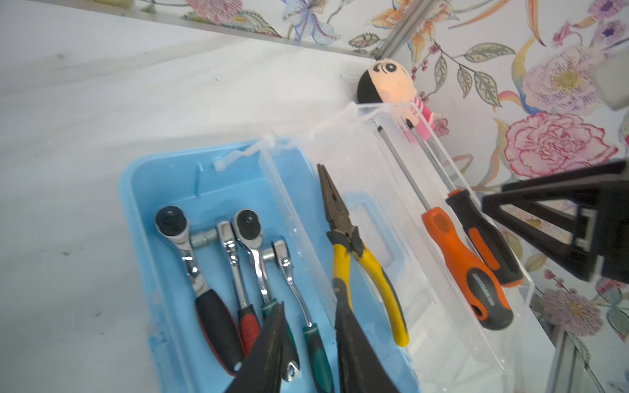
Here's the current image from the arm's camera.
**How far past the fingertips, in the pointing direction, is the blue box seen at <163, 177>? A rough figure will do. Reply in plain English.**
The along-axis distance from the fingertips to the blue box seen at <163, 177> works out to 11 centimeters.

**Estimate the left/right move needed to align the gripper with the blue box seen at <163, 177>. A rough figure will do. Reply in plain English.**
With respect to the gripper tips, the lateral displacement of the blue box seen at <163, 177> is 12 centimeters left.

